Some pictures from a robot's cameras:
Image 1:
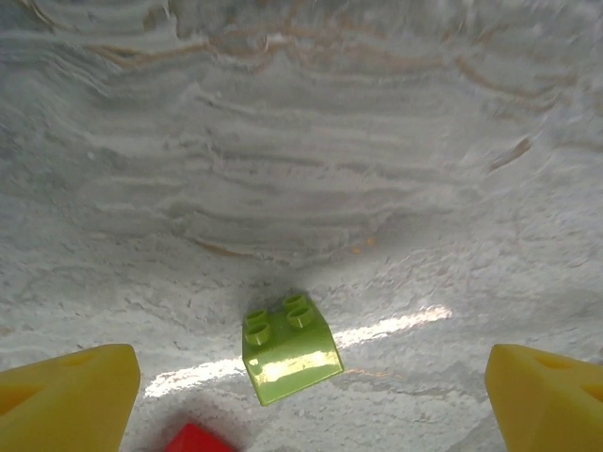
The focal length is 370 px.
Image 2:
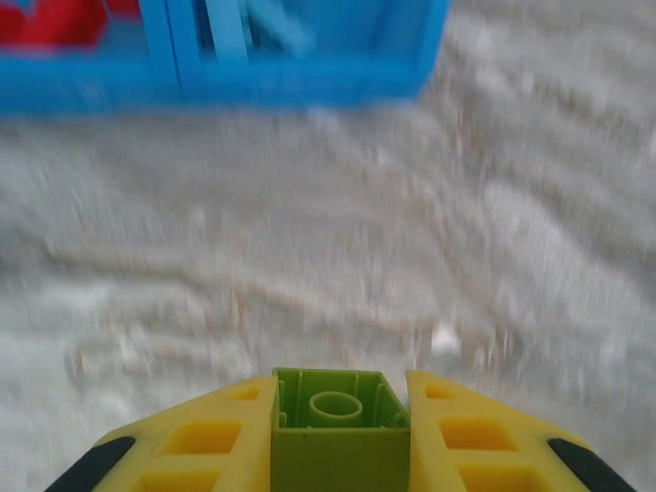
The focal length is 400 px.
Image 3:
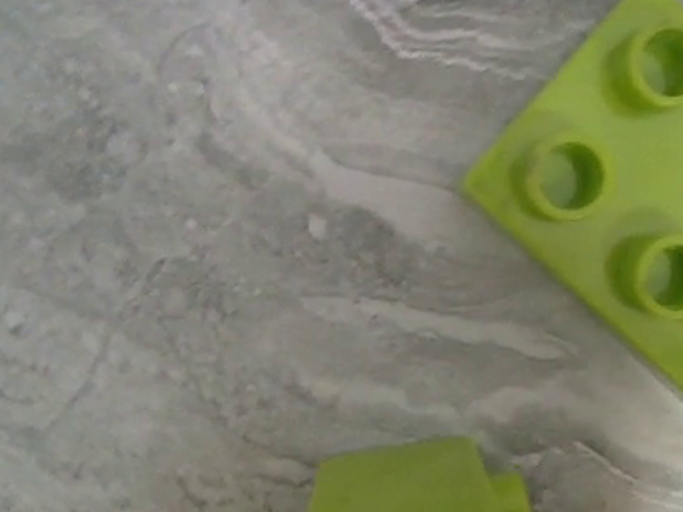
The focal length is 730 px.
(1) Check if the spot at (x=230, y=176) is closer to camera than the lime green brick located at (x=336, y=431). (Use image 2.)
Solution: no
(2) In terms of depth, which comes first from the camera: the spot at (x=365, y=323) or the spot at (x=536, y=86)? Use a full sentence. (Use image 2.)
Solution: Between the spot at (x=536, y=86) and the spot at (x=365, y=323), the nearer to the camera turns out to be the spot at (x=365, y=323).
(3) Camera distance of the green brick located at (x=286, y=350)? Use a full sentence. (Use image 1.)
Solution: The range from the camera to the green brick located at (x=286, y=350) is 13 cm.
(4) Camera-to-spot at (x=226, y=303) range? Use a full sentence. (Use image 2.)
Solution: Relative to the camera, the spot at (x=226, y=303) sits at a depth of 24 cm.
